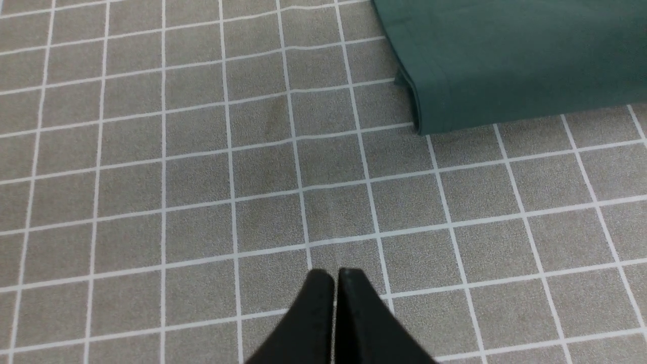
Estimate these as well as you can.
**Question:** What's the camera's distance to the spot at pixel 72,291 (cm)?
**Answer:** It's about 30.1 centimeters away.

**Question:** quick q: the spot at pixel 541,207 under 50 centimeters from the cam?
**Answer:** yes

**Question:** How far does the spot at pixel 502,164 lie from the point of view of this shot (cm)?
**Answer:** It's roughly 31.5 centimeters from the lens.

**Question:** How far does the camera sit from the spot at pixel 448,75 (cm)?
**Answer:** About 31.2 centimeters.

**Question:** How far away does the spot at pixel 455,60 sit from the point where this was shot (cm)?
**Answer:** Close to 32.4 centimeters.

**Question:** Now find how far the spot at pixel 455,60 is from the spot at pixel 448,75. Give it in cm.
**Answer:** roughly 2.0 centimeters

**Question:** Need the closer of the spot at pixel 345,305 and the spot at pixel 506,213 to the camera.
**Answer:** The spot at pixel 345,305 sits closer.

